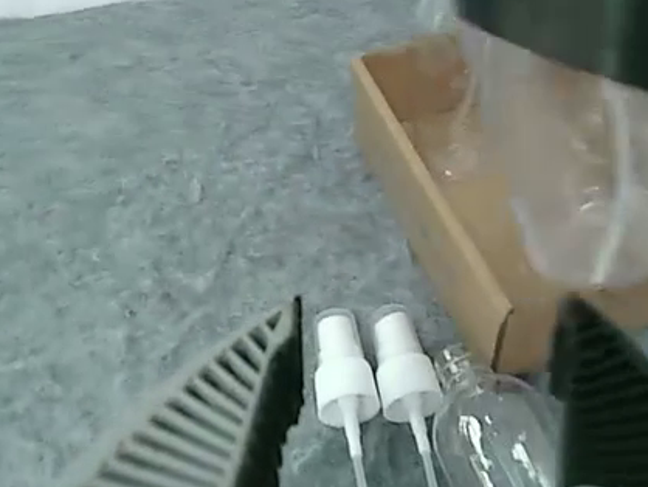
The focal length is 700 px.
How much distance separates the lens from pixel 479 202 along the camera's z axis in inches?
11.73

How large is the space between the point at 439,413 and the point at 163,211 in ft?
0.477

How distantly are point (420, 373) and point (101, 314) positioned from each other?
129 millimetres

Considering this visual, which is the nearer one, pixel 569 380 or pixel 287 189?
pixel 569 380

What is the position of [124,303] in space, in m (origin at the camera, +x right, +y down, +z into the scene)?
(-0.078, 0.023, 0.284)

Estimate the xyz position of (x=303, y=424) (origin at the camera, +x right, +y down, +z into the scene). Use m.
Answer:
(-0.007, 0.063, 0.250)

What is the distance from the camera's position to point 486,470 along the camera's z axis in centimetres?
23.3

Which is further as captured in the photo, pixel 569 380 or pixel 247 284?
pixel 247 284

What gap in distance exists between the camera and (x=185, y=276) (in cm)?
28.8

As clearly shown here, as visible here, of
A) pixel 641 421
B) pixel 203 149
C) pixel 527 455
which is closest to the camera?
pixel 641 421

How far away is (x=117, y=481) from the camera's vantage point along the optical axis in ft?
0.285

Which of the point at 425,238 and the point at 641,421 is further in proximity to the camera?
the point at 425,238

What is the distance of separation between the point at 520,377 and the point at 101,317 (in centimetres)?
16.0

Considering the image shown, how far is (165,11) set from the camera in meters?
0.382

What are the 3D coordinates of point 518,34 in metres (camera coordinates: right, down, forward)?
(0.032, -0.035, 0.113)

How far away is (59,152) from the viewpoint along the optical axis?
0.332m

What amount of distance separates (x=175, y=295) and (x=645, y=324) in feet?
0.589

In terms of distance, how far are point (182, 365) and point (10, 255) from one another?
0.095 metres

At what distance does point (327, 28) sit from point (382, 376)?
0.201 meters

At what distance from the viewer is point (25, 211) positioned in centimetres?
31.5

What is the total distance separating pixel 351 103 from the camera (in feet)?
1.082

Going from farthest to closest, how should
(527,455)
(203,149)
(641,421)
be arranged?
(203,149) → (527,455) → (641,421)

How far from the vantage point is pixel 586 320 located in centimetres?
11.4
